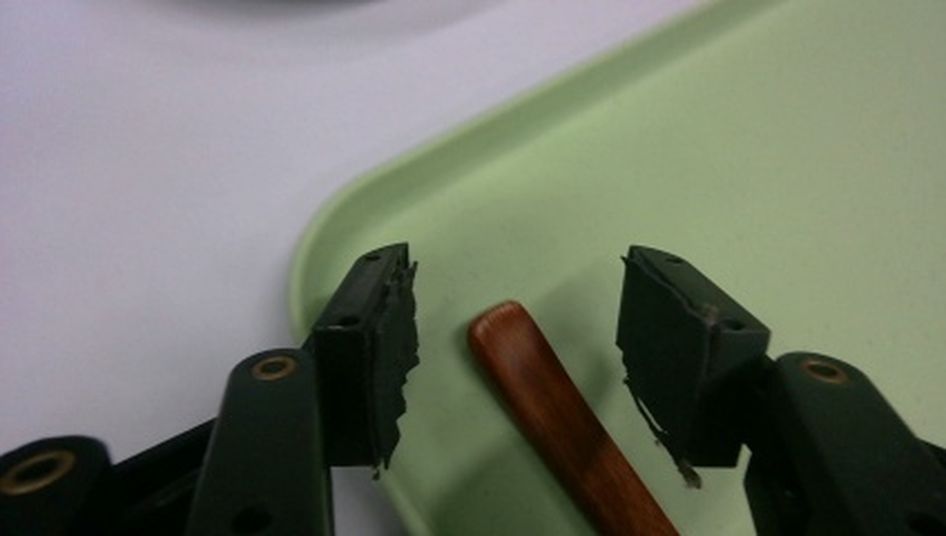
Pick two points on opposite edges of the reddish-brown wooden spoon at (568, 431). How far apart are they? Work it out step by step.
Physical size ≈ 1.5 cm
Edges: (537, 453), (594, 414)
Size in pixels = √((594 - 537)² + (453 - 414)²) = 69 px
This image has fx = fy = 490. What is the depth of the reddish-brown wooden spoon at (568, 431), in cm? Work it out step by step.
Depth = focal length · physical size / size in pixels = 490 · 1.5 / 69 = 10.7 cm
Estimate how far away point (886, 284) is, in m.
0.129
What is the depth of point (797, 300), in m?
0.125
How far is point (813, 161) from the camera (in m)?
0.148
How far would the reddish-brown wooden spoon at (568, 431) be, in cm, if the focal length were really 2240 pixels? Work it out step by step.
Depth = focal length · physical size / size in pixels = 2240 · 1.5 / 69 = 48.7 cm
